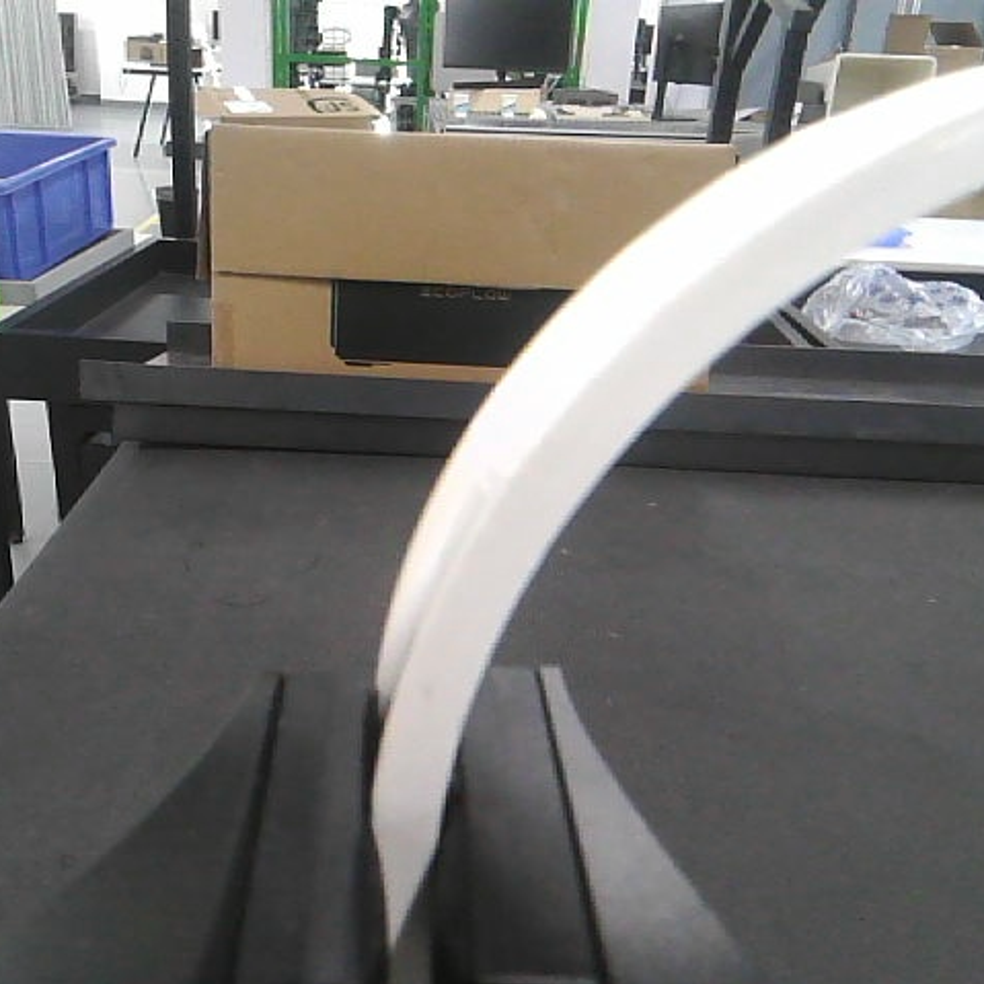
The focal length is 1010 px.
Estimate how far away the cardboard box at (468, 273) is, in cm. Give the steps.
True span ~ 21.6 cm
Edge pixels: (465, 379), (473, 137)
Span in the image = sqrt((473 - 465)**2 + (379 - 137)**2) = 242 px
Depth = focal length * true span / span in the image = 1010 * 21.6 / 242 = 90.1 cm
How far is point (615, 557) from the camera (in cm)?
79.7
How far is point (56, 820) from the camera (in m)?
0.527
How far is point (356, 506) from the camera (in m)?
0.866
